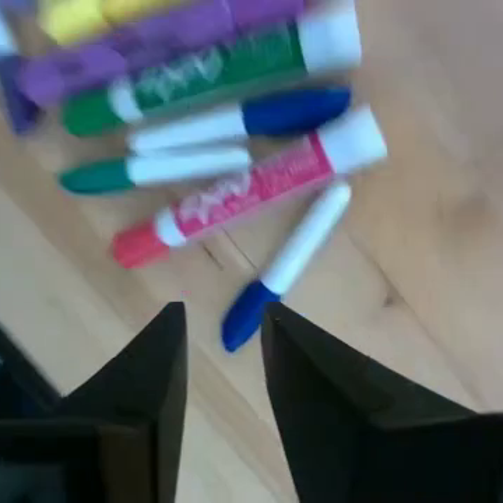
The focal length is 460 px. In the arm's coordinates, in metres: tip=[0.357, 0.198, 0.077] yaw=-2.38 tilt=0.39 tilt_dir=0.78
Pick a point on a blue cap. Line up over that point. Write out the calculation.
Blue cap: at (249, 313)
Going straight down, the gripper lands at: (295, 228)
Offset right in the image ≈ -0.016 m
Offset up in the image ≈ -0.040 m
Image right, in the arm's axes = (cos(yaw), sin(yaw)) = (cos(-2.38), sin(-2.38)) = (-0.724, -0.690)
Image up, in the arm's axes = (-sin(yaw), cos(yaw)) = (0.690, -0.724)
Move = offset right · image right + offset up · image up = -0.016 · (-0.724, -0.690) + (-0.040) · (0.690, -0.724) = (-0.016, 0.040) m
New position = tip + move = (0.357, 0.198) + (-0.016, 0.040) = (0.341, 0.238) m
Distance to move = √((-0.016)² + 0.040²) = 0.043 m
Lined up before the move (within 0.02 m)? 0.043 ≥ 0.02, so no
